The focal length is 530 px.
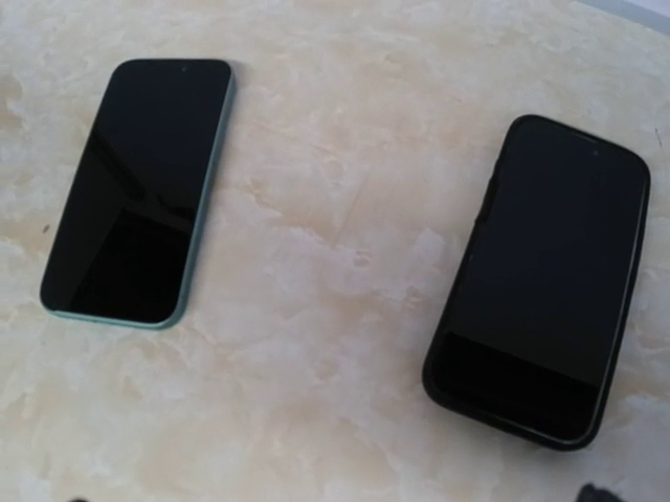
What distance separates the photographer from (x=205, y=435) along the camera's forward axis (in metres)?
0.209

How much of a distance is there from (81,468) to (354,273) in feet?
0.476

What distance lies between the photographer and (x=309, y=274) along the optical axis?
9.29 inches

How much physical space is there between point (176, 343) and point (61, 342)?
0.056m

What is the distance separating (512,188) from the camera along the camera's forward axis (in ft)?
0.782

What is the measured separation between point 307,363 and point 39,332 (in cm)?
12.6

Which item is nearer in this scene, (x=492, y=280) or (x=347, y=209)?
(x=492, y=280)

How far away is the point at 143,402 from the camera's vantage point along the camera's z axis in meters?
0.215

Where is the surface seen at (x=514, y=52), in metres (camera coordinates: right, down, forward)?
(0.106, -0.114, 0.287)

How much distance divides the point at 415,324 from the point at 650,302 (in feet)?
0.372

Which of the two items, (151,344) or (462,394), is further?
(151,344)

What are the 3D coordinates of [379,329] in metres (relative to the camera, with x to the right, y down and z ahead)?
(0.021, 0.033, 0.225)

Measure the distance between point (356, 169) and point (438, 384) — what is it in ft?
0.358

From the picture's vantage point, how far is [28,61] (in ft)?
0.973

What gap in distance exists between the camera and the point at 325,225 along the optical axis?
0.246m

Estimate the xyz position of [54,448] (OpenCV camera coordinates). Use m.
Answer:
(-0.118, 0.085, 0.207)

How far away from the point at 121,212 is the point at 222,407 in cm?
10.3

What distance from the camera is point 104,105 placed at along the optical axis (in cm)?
26.8

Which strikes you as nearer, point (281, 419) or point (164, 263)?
point (281, 419)

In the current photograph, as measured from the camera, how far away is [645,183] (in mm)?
237

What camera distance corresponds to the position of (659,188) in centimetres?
25.0
